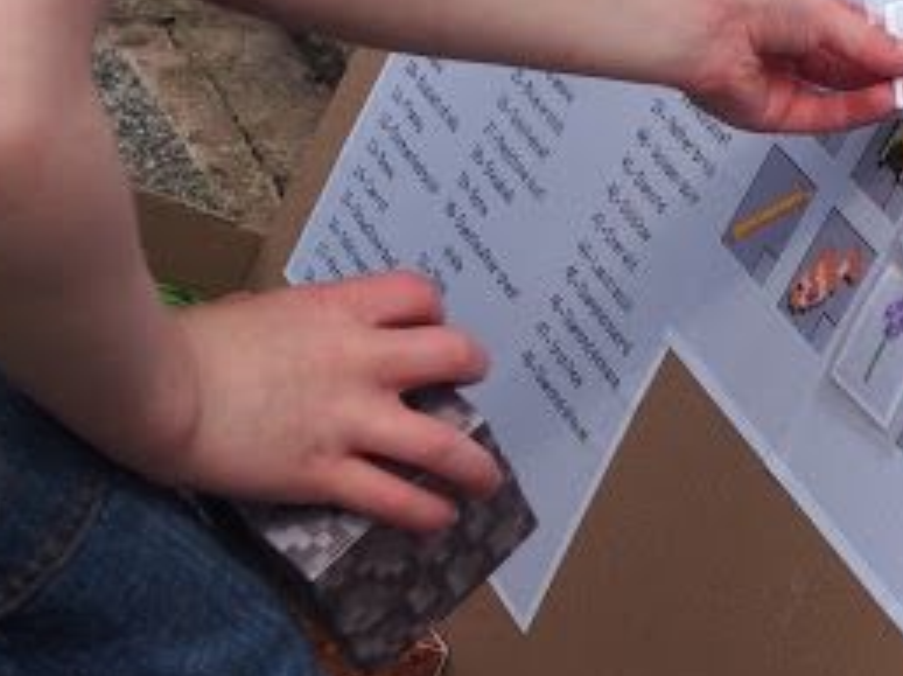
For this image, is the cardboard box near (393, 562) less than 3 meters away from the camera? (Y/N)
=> Y.
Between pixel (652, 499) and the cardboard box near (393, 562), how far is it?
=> 0.2 meters.
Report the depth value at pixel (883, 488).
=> 1.8 meters.
